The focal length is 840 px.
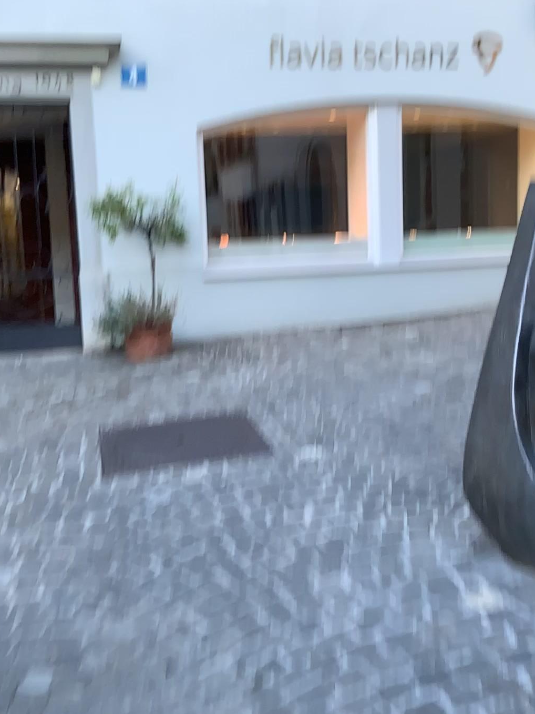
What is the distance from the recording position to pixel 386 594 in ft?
8.52

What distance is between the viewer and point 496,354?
8.66 feet

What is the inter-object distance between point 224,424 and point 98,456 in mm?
663

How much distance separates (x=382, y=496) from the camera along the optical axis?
3359mm

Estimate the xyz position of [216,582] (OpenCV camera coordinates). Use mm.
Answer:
(-165, 734, 2778)

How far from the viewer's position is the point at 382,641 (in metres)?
2.34

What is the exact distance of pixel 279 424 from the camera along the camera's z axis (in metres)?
4.36

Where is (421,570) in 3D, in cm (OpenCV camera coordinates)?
(49, 68, 269)

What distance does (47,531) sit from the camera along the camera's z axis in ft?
11.0

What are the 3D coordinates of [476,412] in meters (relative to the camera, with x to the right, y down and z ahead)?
(0.67, 0.18, 2.69)

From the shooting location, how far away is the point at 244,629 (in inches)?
97.8

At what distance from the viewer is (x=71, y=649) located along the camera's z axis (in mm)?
2458

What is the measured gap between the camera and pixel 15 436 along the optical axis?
4.29 meters
